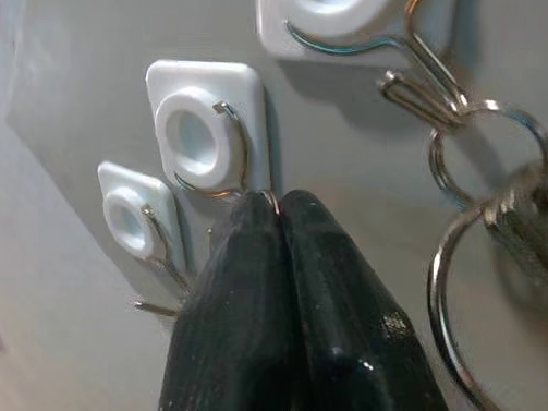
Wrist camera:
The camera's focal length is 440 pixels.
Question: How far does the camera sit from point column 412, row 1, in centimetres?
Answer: 8.2 cm or so.

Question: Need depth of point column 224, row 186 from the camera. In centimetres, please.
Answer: The camera is 14.0 cm from point column 224, row 186.

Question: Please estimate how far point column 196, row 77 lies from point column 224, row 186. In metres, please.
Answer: Somewhere around 0.035 m.

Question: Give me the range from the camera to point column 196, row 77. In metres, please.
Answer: I'd estimate 0.127 m.

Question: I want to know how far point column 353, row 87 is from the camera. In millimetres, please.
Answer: Somewhere near 98 mm.

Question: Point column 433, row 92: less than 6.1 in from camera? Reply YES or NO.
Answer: YES

